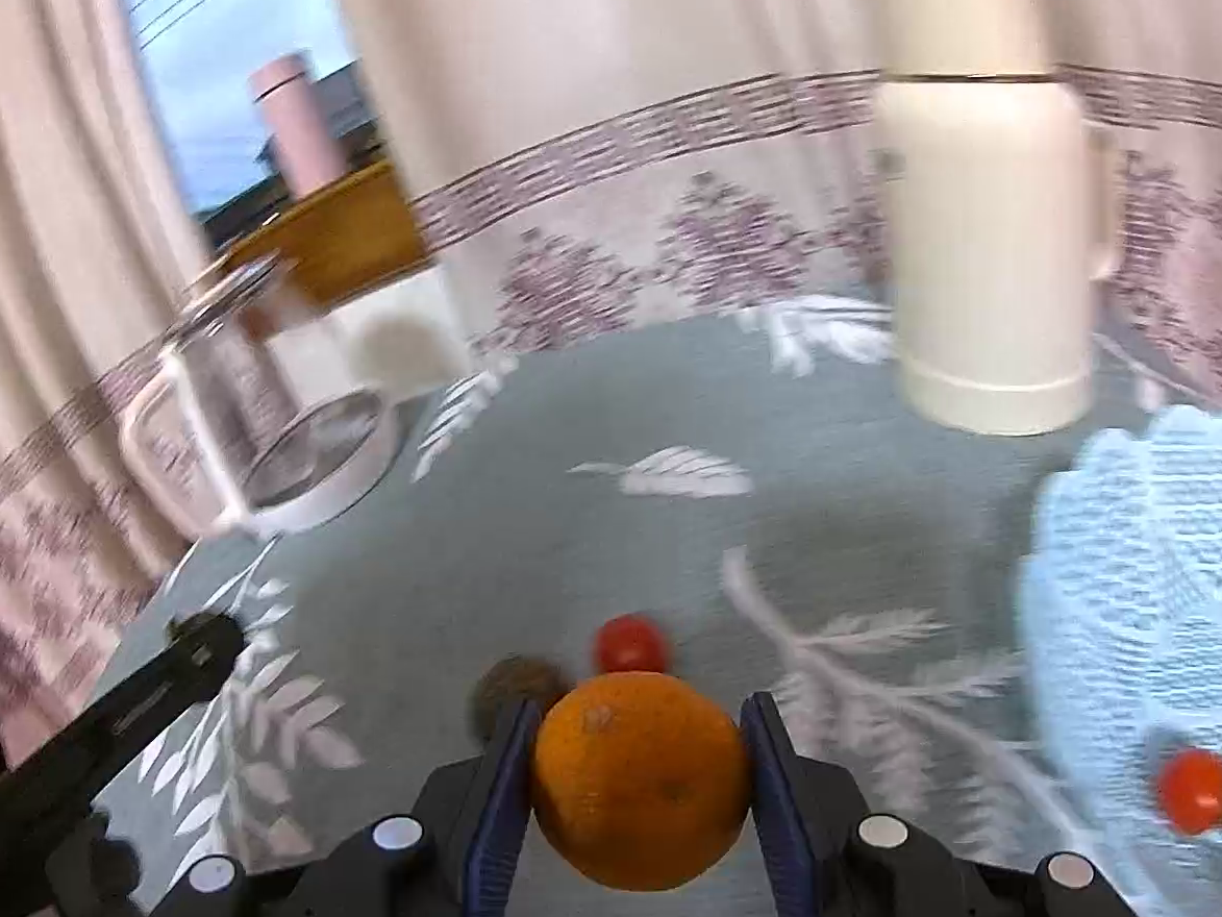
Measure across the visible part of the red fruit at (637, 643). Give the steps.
Real size ≈ 2.7 cm
Opposite edges: (594, 643), (667, 643)
Apparent size = 667 - 594 = 73 px
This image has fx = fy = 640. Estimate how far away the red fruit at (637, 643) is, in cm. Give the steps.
Distance from the camera = focal length * real size / apparent size = 640 * 2.7 / 73 = 23.7 cm
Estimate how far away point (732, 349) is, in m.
0.43
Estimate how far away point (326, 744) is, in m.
0.27
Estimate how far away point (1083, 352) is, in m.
0.27
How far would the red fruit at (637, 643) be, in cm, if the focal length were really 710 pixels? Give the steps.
Distance from the camera = focal length * real size / apparent size = 710 * 2.7 / 73 = 26.3 cm
